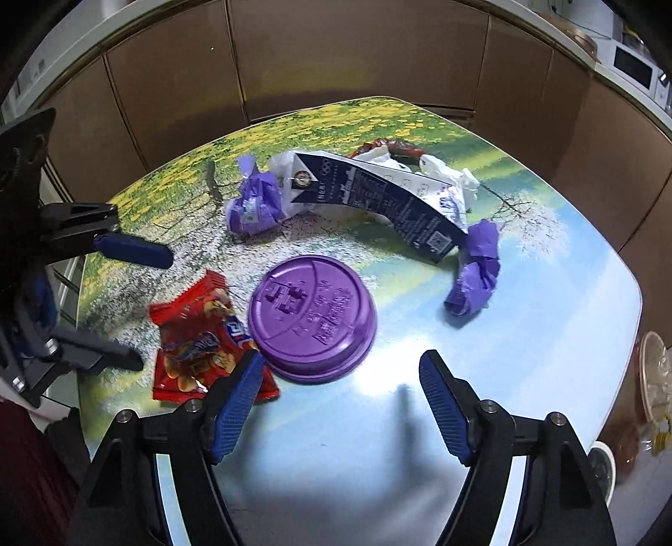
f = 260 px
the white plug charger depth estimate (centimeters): Not in the image
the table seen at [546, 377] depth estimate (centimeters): 13.4
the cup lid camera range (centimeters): 14.7
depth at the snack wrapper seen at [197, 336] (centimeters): 12.2
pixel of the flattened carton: [389, 201]
